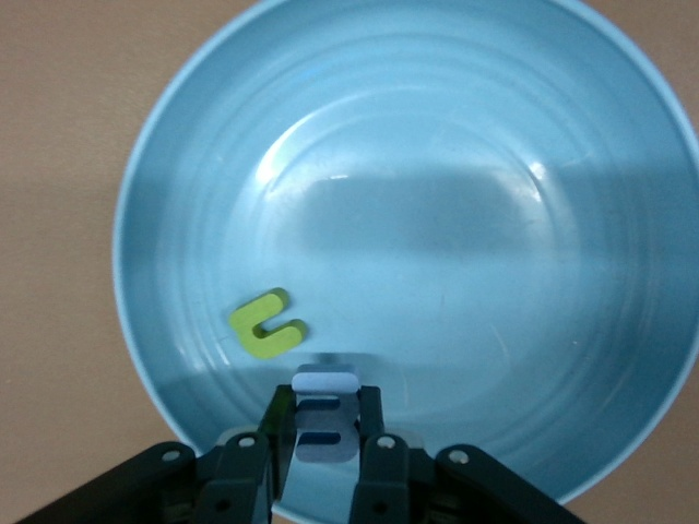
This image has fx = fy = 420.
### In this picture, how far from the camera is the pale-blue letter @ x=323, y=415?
15.0 centimetres

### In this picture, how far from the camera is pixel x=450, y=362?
16.7 centimetres

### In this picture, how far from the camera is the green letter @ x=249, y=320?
16.0 centimetres

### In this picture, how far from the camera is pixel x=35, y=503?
19.7 centimetres

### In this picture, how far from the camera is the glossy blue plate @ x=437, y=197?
15.5 centimetres

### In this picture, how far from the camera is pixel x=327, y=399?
15.5 centimetres

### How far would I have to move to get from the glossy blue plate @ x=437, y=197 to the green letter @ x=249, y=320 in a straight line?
8.4 centimetres

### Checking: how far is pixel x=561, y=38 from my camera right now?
12.8 centimetres

